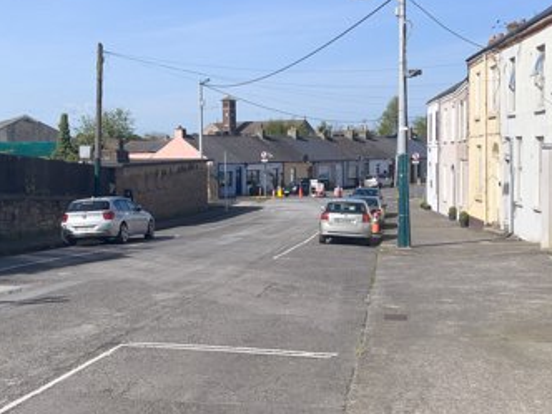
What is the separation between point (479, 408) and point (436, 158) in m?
46.5

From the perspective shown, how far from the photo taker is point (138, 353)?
10789mm

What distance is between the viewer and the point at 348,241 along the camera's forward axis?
31832 mm

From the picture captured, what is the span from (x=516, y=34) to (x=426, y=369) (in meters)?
21.2

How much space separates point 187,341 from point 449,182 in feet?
124

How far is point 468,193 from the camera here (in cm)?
4086

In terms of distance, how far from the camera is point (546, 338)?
1217 centimetres

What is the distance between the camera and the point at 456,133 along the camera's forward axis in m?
45.7

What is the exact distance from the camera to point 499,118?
33034 mm

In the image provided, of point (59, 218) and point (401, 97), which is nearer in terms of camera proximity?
point (401, 97)

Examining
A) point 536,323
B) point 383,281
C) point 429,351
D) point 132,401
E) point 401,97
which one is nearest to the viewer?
point 132,401

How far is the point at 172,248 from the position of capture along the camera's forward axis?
27.3 metres

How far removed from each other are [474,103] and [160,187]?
65.9 feet

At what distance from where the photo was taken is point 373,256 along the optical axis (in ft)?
85.1

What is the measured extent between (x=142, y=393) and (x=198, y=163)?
169 ft

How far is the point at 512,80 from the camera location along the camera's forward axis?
3074 centimetres

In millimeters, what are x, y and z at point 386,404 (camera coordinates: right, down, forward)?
(978, 1750, 8669)

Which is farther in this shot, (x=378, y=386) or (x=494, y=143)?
(x=494, y=143)

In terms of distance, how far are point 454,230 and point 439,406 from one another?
28309 mm

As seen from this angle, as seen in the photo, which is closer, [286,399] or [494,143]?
[286,399]

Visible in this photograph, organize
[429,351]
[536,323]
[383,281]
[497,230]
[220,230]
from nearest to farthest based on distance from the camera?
[429,351] < [536,323] < [383,281] < [497,230] < [220,230]

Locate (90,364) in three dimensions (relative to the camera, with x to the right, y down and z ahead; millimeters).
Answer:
(-1900, 1620, 10082)

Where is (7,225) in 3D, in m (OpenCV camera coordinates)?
(-8.81, 0.60, 32.31)
